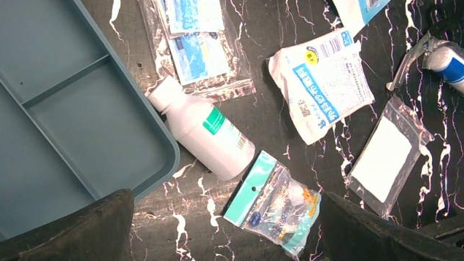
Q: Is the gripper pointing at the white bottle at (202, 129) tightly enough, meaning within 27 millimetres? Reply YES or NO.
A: NO
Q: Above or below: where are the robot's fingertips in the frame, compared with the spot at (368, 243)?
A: above
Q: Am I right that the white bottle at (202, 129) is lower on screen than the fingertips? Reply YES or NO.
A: NO
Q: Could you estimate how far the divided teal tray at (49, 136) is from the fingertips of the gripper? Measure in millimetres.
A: 181
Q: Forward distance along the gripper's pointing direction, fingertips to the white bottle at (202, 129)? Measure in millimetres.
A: 102
